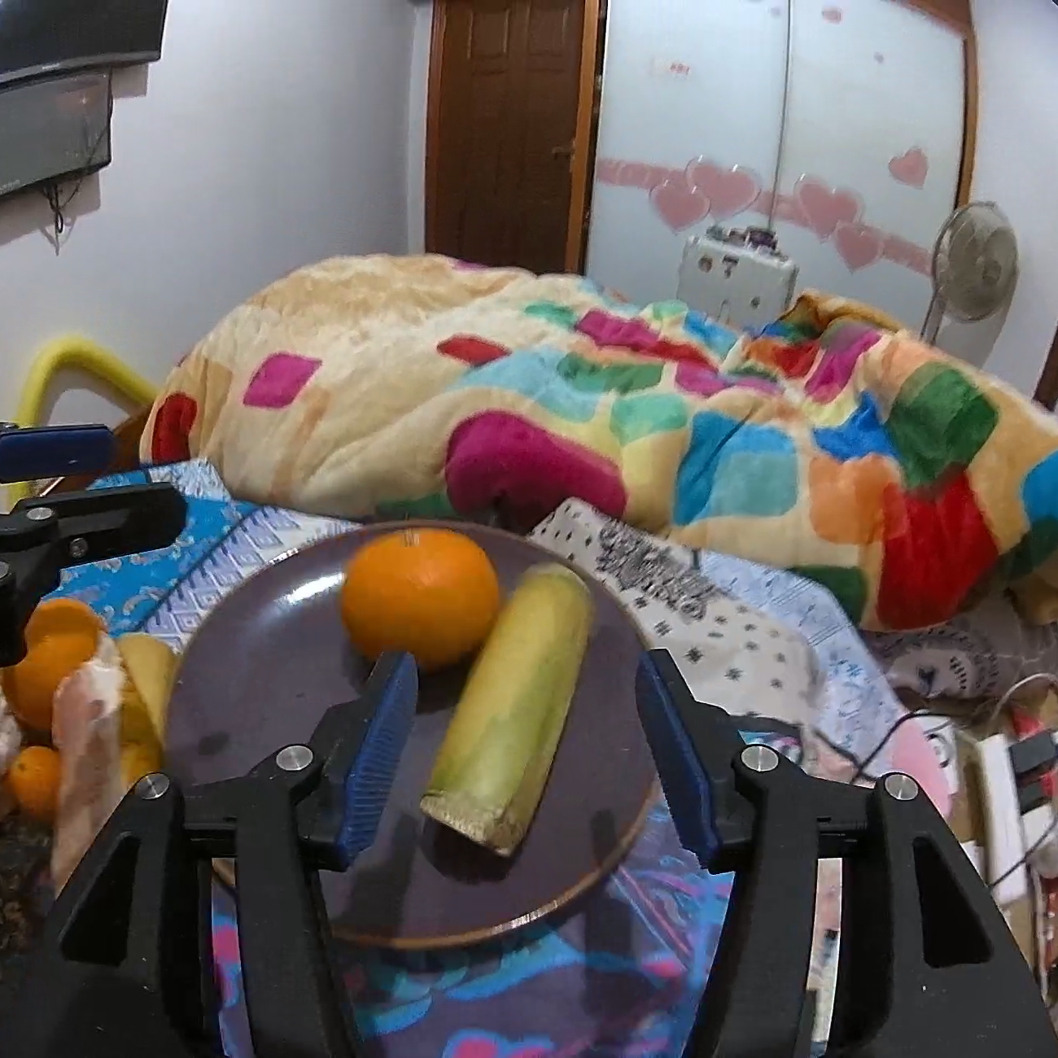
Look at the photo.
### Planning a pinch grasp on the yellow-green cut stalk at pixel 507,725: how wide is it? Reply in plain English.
The breadth of the yellow-green cut stalk at pixel 507,725 is about 0.034 m.

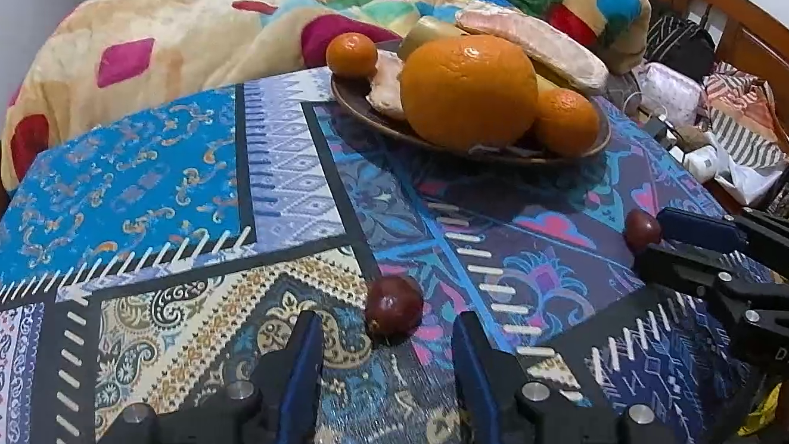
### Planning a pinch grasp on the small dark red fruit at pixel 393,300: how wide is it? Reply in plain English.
The breadth of the small dark red fruit at pixel 393,300 is about 0.020 m.

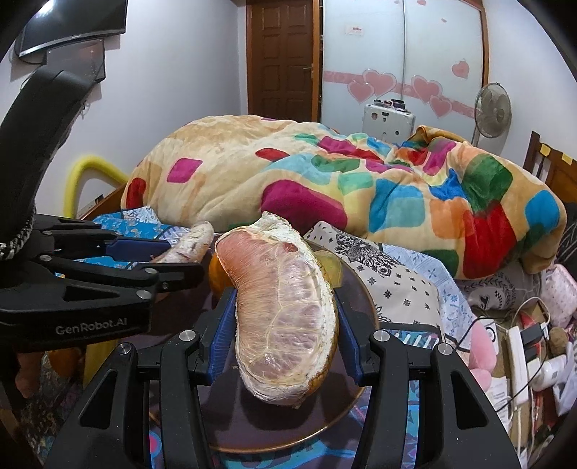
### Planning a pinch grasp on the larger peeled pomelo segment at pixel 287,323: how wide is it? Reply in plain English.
The breadth of the larger peeled pomelo segment at pixel 287,323 is about 0.046 m.

